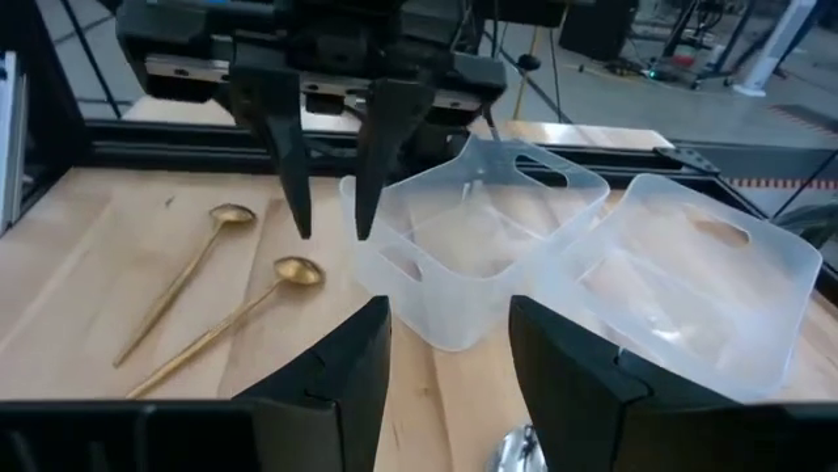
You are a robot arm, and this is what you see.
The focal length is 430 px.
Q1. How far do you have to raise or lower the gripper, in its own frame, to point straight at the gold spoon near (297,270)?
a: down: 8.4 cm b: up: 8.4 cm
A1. a

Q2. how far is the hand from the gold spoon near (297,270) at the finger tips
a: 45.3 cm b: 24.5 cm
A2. b

